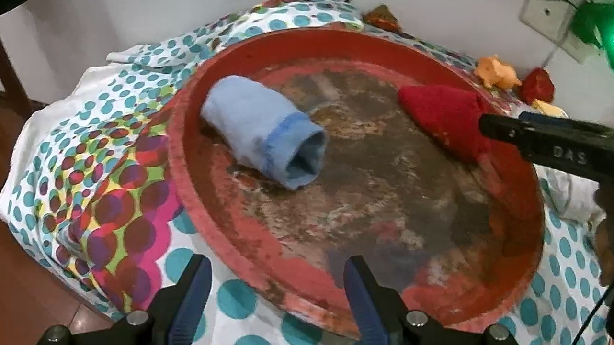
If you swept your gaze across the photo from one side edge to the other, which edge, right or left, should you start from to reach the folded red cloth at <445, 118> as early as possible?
right

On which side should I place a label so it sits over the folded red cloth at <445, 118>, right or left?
right

